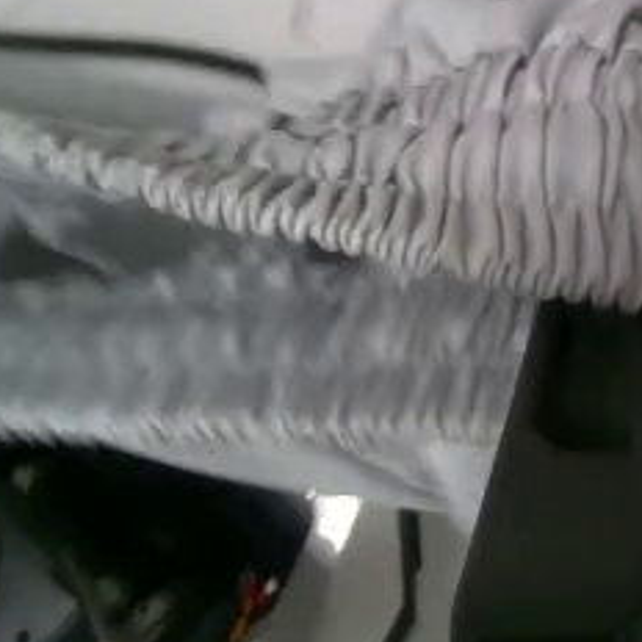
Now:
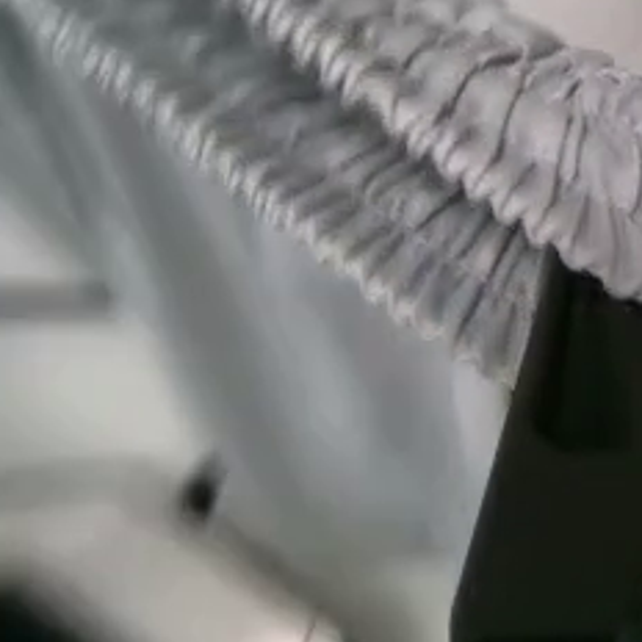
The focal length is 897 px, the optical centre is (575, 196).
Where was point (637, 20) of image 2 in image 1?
out of view
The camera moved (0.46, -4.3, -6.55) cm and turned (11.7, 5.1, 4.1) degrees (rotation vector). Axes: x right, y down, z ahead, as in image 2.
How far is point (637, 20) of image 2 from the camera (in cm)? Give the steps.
In image 1: out of view, so can't triangulate
Depth ≈ 134.6 cm
